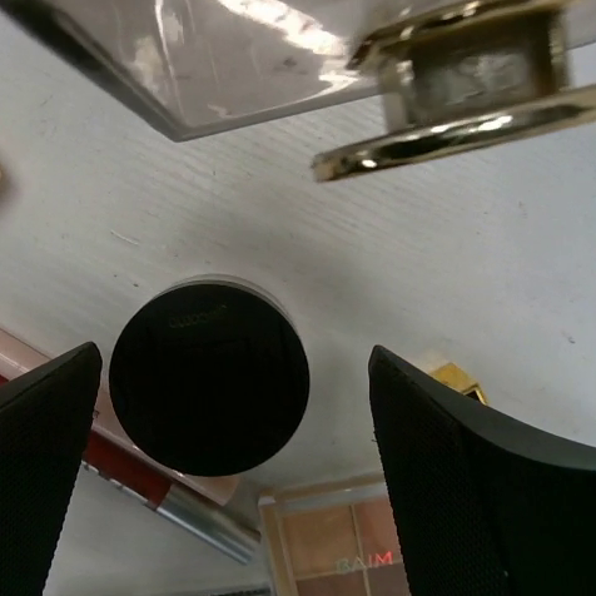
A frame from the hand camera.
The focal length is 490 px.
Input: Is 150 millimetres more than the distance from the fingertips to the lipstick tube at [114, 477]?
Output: yes
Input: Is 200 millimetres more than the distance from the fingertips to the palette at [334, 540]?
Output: yes
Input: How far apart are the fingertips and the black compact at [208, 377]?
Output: 10 millimetres
